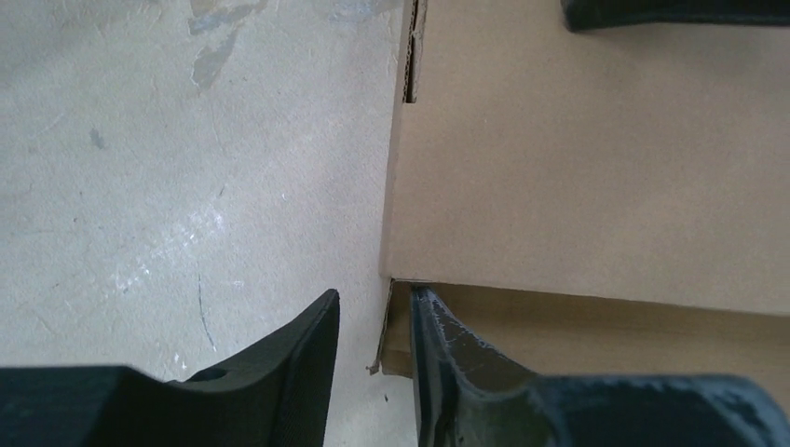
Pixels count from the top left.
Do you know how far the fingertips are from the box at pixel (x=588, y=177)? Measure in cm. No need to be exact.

9 cm

